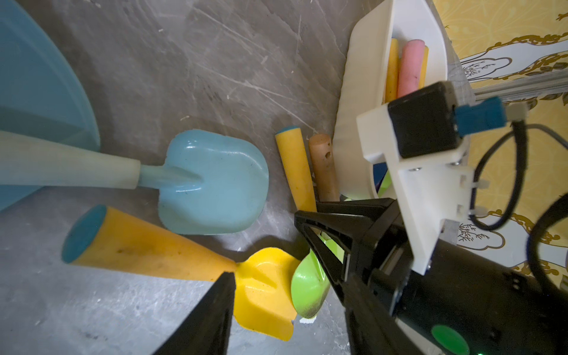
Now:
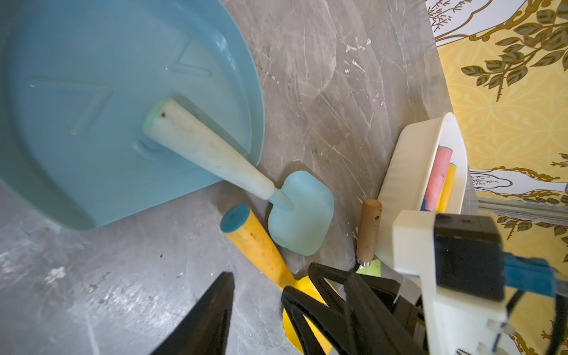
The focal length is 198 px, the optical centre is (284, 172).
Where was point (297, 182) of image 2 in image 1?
[194, 147]
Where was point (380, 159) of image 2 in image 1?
[328, 79]
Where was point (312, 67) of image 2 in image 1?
out of view
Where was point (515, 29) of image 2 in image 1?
out of view
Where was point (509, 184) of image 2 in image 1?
[508, 62]
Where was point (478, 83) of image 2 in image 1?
out of view
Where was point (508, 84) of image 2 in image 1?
out of view
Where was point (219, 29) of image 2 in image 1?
out of view
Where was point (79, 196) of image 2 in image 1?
out of view
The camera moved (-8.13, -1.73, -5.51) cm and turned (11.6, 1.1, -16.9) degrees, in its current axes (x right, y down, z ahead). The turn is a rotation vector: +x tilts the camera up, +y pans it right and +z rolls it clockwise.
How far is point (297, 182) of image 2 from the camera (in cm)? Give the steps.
Match in image 1: (194, 147)
Lens distortion: small
Without the rotation = (194, 147) rotated by (-11.6, -1.1, 16.9) degrees = (196, 161)
Parallax in x = 196 - 297 = -101 px
Pixels from centre = 196 - 284 = -88 px
Depth = (focal length * move right - pixels from centre * move ahead) / parallax = (198 * (-8.13) - (-88) * (-5.51)) / (-101) = (-1609.74 - 484.88) / (-101) = -2094.62 / (-101) = 20.7 cm
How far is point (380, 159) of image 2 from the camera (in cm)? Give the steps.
Match in image 1: (328, 79)
Lens distortion: small, but non-square pixels can throw off triangulation
Depth by eye ≈ 31.0 cm
